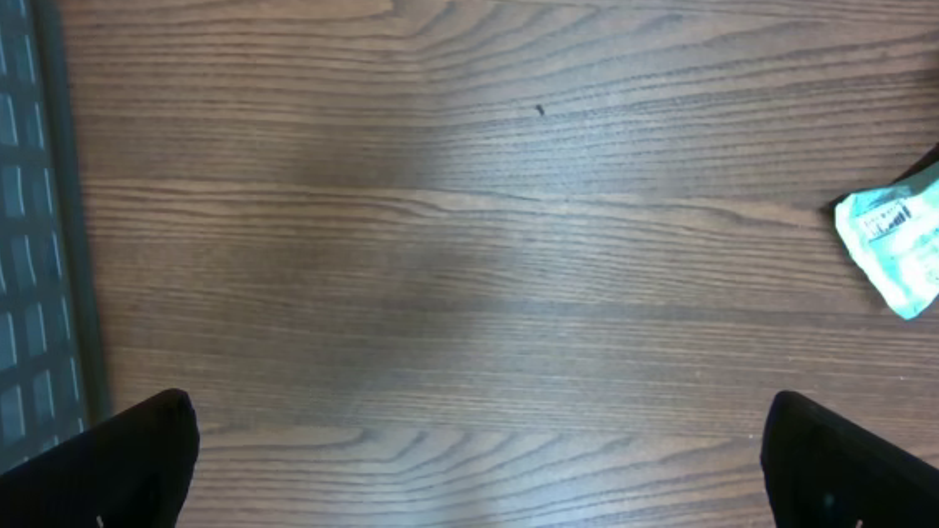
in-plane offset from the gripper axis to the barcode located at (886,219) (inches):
right by 10.4, down by 2.8
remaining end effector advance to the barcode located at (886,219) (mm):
241
